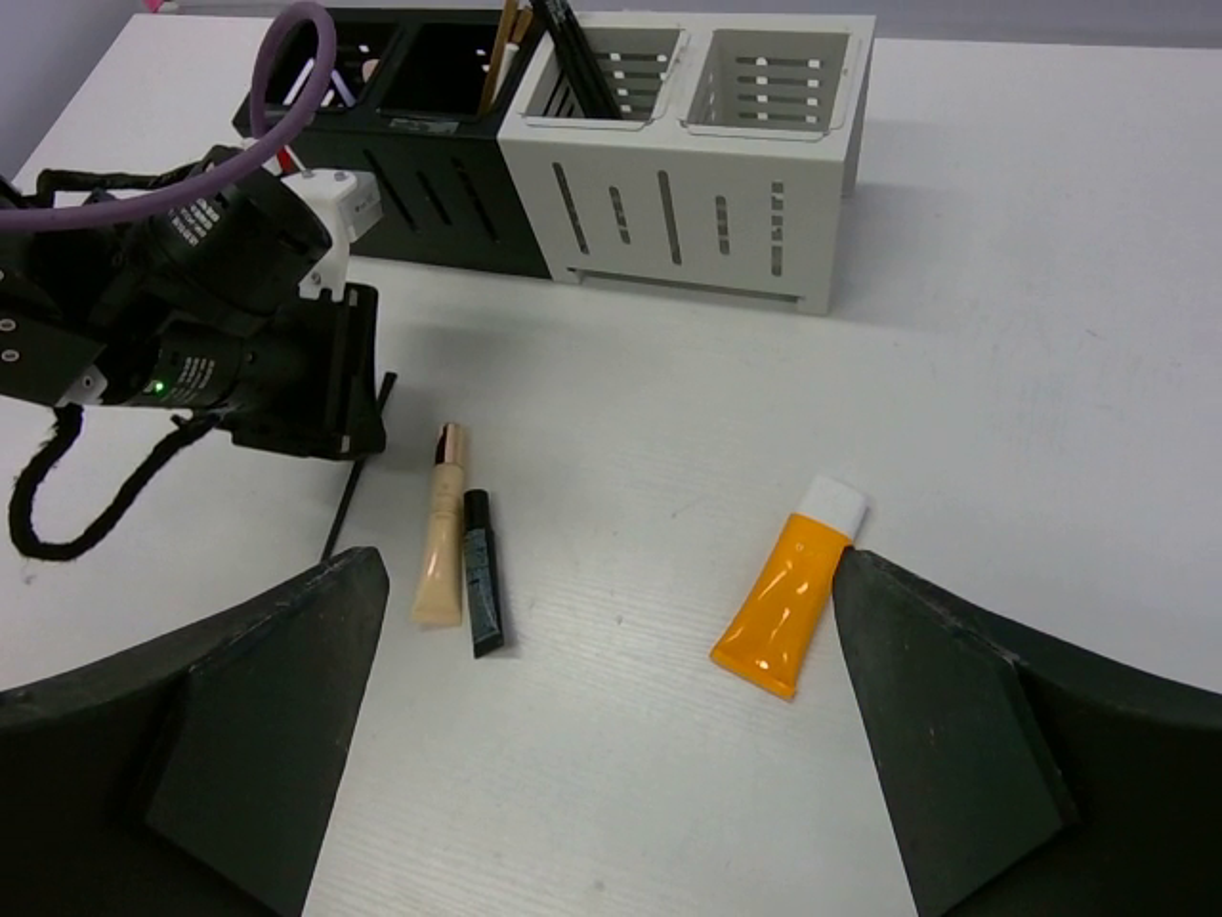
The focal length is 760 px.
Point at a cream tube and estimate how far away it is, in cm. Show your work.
Pixel: (440, 593)
Endpoints: (436, 625), (442, 431)
Span in pixels = √((442 - 436)² + (625 - 431)²) = 194 px
Physical span ≈ 12.0 cm
Distance from the camera = focal length · physical span / span in pixels = 760 · 12.0 / 194 = 47.0 cm
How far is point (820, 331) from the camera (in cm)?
46.8
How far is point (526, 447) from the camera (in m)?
0.475
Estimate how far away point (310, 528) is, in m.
0.483
